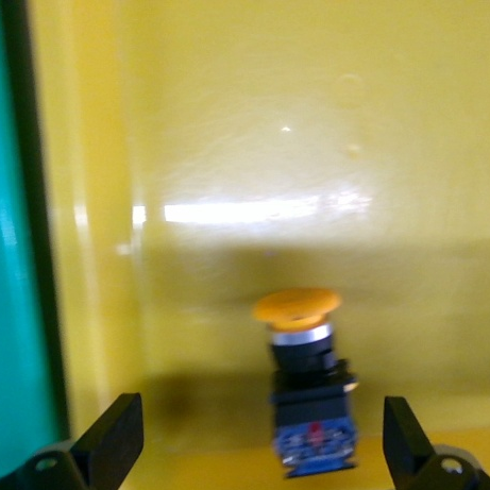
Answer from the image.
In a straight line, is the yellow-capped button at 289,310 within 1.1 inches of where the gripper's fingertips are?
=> No.
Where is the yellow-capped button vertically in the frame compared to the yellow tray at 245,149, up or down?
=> Down.
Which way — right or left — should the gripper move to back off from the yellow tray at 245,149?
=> Right.
